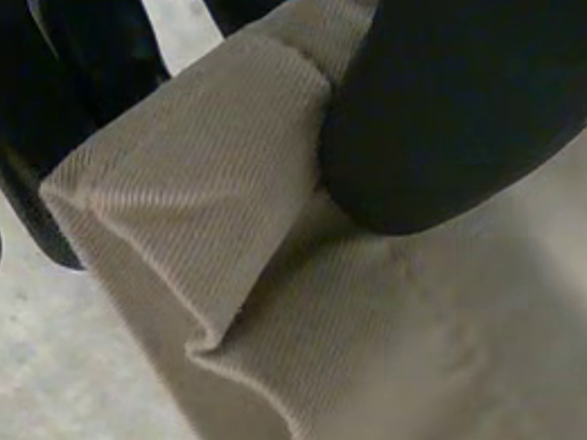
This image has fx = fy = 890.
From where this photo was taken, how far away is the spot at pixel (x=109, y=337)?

It's 68.2 cm away.

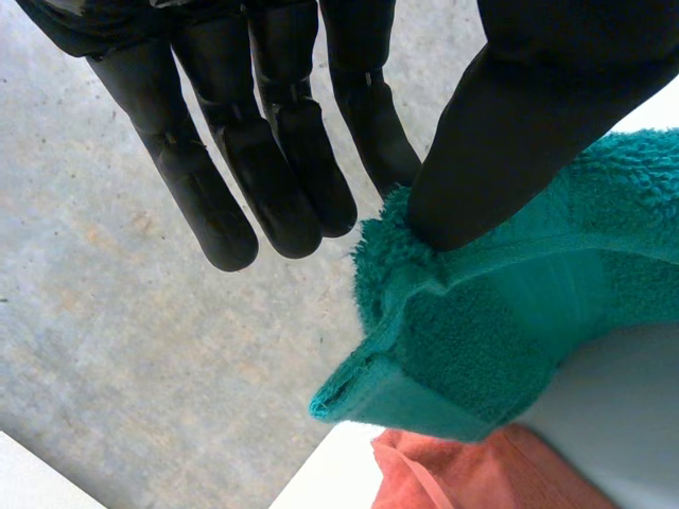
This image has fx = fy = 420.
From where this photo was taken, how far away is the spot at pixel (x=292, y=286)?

It's 63.1 cm away.

